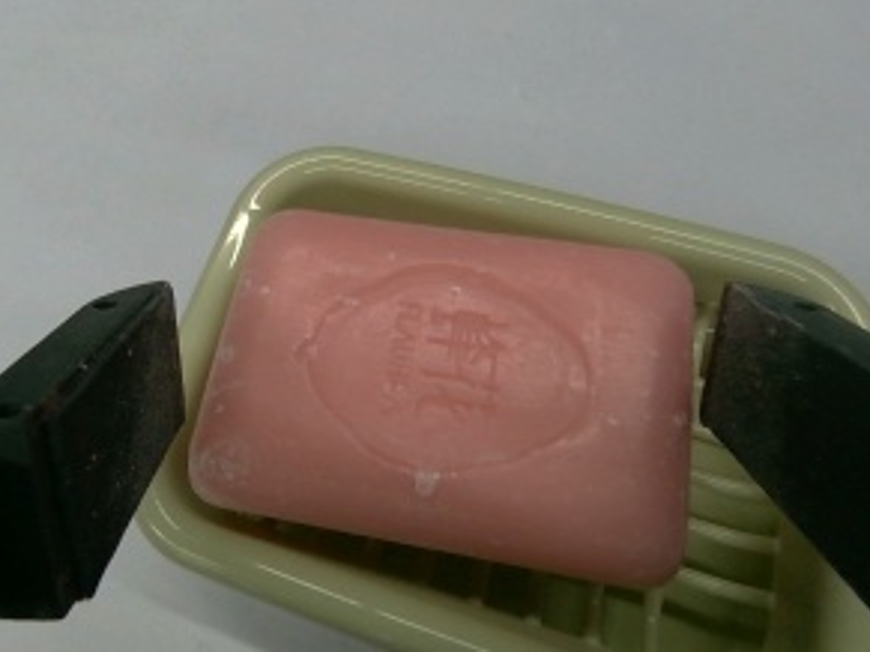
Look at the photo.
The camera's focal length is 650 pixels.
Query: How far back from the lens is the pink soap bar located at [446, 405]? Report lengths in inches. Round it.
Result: 4 in
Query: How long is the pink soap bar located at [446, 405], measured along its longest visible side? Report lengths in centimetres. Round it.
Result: 8 cm
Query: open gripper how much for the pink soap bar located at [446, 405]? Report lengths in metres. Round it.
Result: 0.05 m
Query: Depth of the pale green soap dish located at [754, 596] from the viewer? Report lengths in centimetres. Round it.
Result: 11 cm
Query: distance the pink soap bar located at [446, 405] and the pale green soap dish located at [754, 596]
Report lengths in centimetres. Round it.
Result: 6 cm
